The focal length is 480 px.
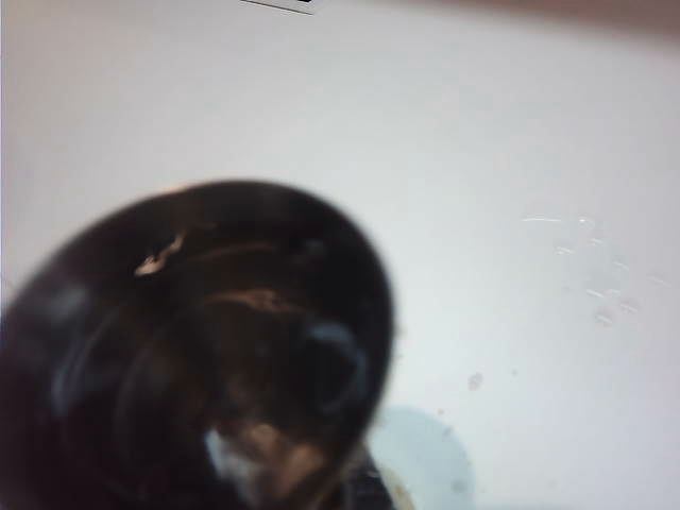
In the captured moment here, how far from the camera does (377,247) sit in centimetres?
21.2

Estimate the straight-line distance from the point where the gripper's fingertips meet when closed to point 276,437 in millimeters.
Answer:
66

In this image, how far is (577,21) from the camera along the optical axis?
12.54 inches

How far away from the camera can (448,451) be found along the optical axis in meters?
0.155

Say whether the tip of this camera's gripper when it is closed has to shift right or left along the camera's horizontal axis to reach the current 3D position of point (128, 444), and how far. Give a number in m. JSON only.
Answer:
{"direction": "left", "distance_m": 0.061}

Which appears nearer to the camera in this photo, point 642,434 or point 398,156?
point 642,434

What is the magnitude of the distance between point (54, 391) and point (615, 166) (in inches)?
9.92

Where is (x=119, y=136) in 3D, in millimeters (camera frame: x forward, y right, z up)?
(286, -134, 69)

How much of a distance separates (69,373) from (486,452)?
14.4cm

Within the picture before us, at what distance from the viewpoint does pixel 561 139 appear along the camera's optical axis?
245mm

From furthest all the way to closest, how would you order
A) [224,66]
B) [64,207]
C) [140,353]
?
1. [224,66]
2. [64,207]
3. [140,353]

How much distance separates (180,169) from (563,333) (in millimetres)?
203

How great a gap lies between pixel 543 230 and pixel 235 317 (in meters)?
0.134

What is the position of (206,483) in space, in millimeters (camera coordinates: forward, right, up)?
(151, -43, -71)

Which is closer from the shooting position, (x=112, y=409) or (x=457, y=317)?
(x=112, y=409)

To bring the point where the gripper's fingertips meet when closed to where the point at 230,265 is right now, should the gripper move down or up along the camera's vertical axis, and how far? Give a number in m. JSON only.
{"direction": "up", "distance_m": 0.032}

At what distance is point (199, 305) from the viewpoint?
7.38 inches

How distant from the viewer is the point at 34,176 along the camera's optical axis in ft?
0.882

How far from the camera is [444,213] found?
8.71 inches

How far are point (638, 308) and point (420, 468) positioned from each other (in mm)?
101

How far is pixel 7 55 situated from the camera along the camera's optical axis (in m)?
0.373

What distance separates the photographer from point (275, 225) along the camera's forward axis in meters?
0.218

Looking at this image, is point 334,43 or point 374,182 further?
point 334,43

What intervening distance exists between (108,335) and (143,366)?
21 mm

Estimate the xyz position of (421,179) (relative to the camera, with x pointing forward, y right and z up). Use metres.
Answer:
(0.238, 0.037, 0.037)

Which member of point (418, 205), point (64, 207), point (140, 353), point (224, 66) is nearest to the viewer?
point (140, 353)

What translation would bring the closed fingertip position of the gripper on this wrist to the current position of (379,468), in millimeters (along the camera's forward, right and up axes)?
(57, 20, -30)
